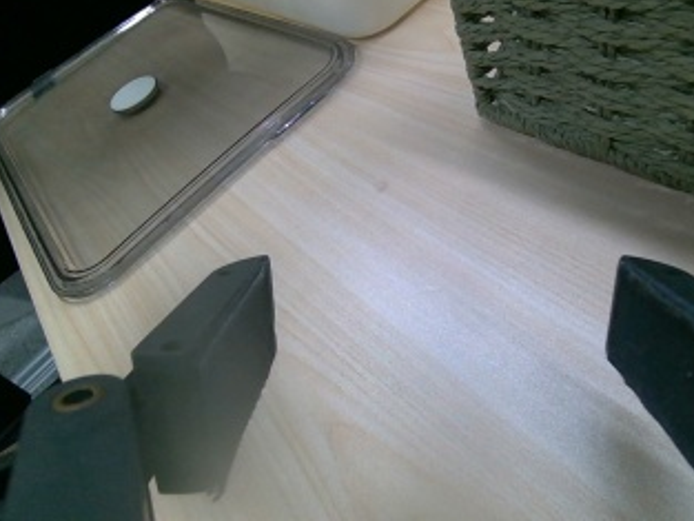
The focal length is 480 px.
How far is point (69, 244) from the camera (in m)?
0.257
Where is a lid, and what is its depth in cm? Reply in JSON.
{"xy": [136, 127], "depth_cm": 31.3}
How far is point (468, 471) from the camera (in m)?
0.129
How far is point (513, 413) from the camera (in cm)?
13.4
